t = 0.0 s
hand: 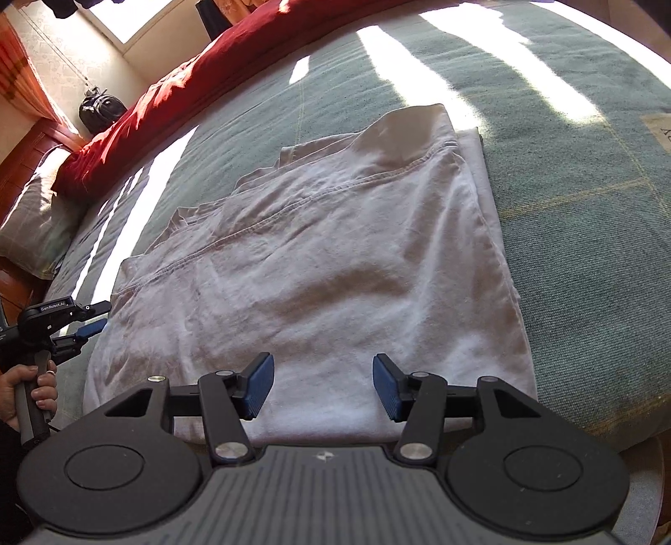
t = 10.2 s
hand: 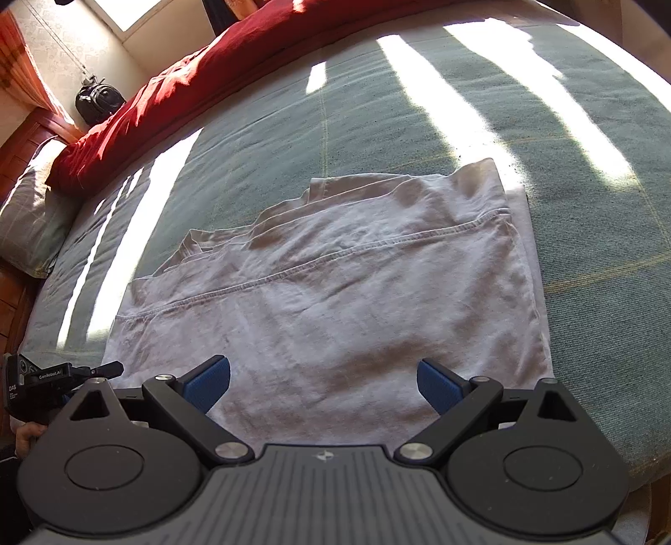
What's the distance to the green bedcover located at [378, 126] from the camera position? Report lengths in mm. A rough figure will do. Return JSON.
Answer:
{"result_mm": 314}
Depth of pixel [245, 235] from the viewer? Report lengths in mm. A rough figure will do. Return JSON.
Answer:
{"result_mm": 314}
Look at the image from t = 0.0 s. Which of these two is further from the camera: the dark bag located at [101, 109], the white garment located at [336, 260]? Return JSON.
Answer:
{"result": "dark bag"}
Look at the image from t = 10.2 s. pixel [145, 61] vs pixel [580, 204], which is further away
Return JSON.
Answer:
{"result": "pixel [145, 61]"}
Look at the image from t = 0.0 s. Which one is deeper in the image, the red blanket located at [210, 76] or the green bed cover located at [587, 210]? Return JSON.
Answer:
{"result": "red blanket"}
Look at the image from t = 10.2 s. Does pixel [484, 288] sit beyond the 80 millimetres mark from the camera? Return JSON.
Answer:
{"result": true}
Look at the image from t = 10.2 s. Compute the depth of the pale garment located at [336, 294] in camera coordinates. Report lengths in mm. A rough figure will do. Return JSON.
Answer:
{"result_mm": 223}
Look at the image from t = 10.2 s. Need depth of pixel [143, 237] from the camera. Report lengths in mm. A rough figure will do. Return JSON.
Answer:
{"result_mm": 468}
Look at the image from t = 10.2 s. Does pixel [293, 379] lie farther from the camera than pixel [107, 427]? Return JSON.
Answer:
{"result": true}
